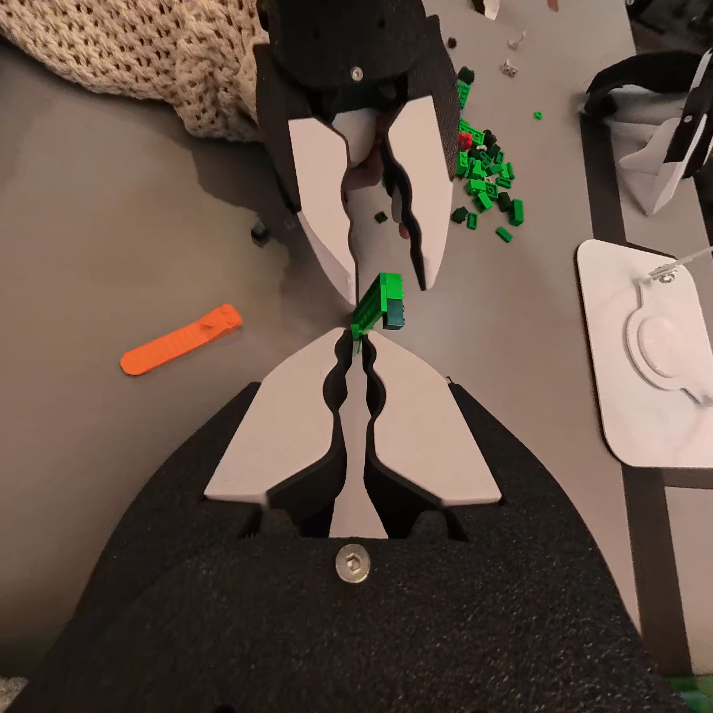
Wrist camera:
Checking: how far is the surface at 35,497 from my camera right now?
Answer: Approx. 0.160 m.
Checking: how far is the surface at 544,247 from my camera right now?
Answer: Approx. 0.302 m.
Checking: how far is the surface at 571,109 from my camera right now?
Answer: Approx. 0.366 m.
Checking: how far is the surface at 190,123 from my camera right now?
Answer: Approx. 0.219 m.
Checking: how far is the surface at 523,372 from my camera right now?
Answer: Approx. 0.260 m.
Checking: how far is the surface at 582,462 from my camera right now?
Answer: Approx. 0.254 m.
